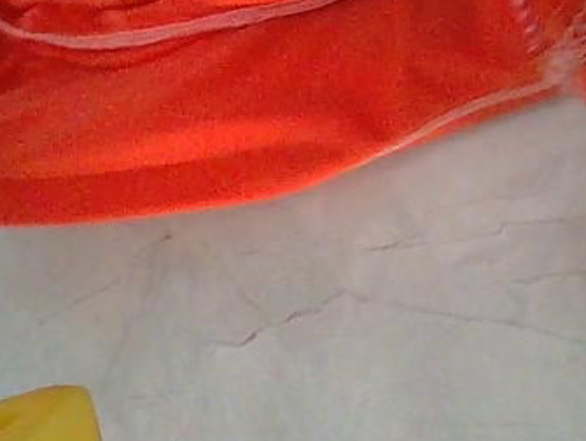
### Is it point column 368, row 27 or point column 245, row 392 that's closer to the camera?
point column 368, row 27

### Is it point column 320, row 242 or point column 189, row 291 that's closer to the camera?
point column 320, row 242

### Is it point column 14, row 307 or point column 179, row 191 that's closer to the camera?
point column 179, row 191

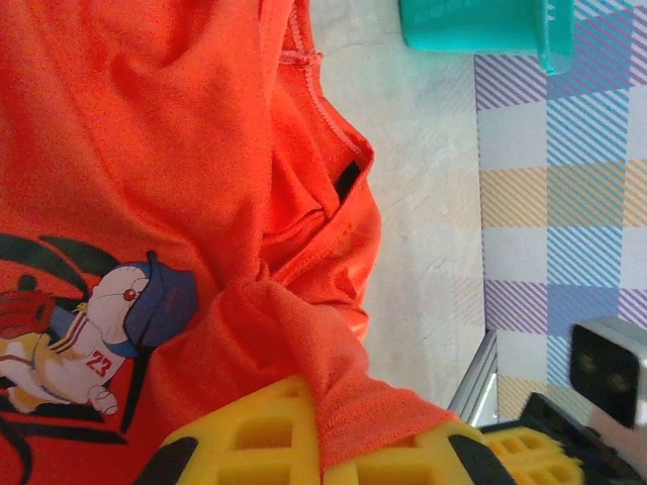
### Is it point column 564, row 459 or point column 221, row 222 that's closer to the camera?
point column 221, row 222

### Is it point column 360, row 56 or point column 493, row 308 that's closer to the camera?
point column 360, row 56

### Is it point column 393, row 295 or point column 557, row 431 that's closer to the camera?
point column 557, row 431

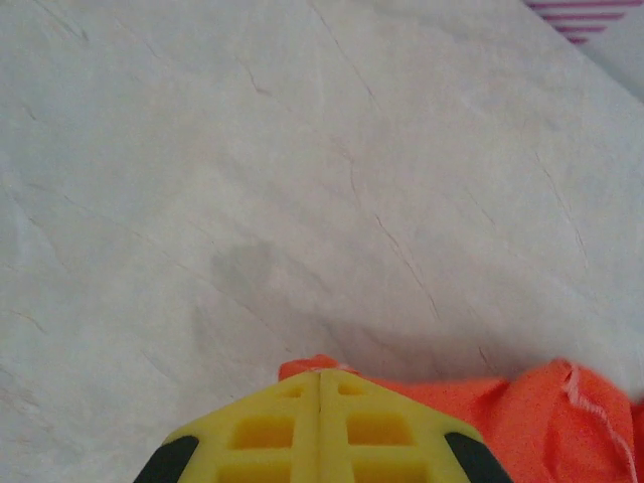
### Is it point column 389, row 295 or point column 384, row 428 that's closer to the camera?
point column 384, row 428

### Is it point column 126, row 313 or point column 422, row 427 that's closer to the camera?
point column 422, row 427

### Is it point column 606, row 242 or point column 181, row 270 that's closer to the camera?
point column 181, row 270

